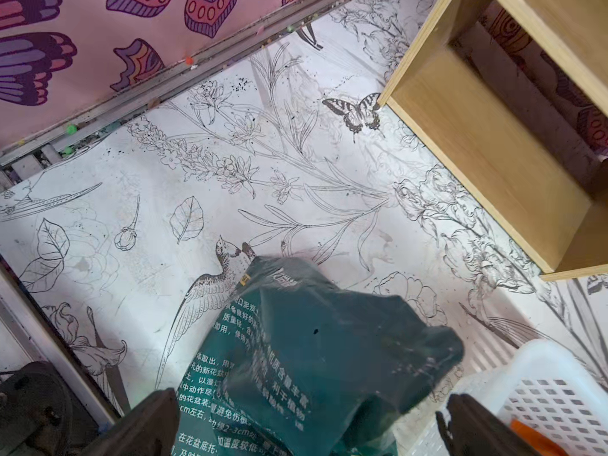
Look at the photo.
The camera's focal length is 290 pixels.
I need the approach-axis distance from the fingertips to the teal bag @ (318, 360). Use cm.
about 2.2 cm
